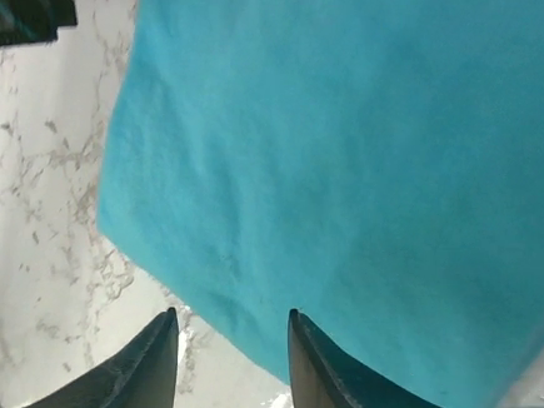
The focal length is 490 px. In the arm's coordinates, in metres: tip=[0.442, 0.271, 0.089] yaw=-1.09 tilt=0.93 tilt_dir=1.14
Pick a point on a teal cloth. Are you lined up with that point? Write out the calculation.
Teal cloth: at (383, 145)
Spot straight below the gripper: (322, 289)
Offset right in the picture ≈ 0.023 m
Offset up in the picture ≈ 0.055 m
Picture right, in the arm's axes = (cos(yaw), sin(yaw)) = (cos(-1.09), sin(-1.09)) = (0.462, -0.887)
Picture up, in the arm's axes = (-sin(yaw), cos(yaw)) = (0.887, 0.462)
Move = offset right · picture right + offset up · picture up = 0.023 · (0.462, -0.887) + 0.055 · (0.887, 0.462) = (0.059, 0.005) m
New position = tip + move = (0.442, 0.271) + (0.059, 0.005) = (0.501, 0.276) m
Length of the move = √(0.059² + 0.005²) = 0.059 m
Lined up (within 0.02 m)? 0.059 ≥ 0.02, so no
